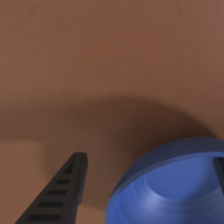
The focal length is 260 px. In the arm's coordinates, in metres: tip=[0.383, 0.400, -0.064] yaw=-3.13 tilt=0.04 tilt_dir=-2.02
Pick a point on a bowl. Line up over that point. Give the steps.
Bowl: at (188, 184)
Going straight down, the gripper lands at: (150, 155)
Gap right in the picture ≈ 0.028 m
Gap up in the picture ≈ -0.037 m
Picture right, in the arm's axes = (cos(yaw), sin(yaw)) = (cos(-3.13), sin(-3.13)) = (-1.000, -0.012)
Picture up, in the arm's axes = (-sin(yaw), cos(yaw)) = (0.012, -1.000)
Move = gap right × picture right + gap up × picture up = 0.028 × (-1.000, -0.012) + (-0.037) × (0.012, -1.000) = (-0.028, 0.037) m
Goal = tip + move = (0.383, 0.400) + (-0.028, 0.037) = (0.355, 0.437) m
Length of the move = √((-0.028)² + 0.037²) = 0.046 m
Lined up before moving (within 0.02 m)? 0.046 ≥ 0.02, so no
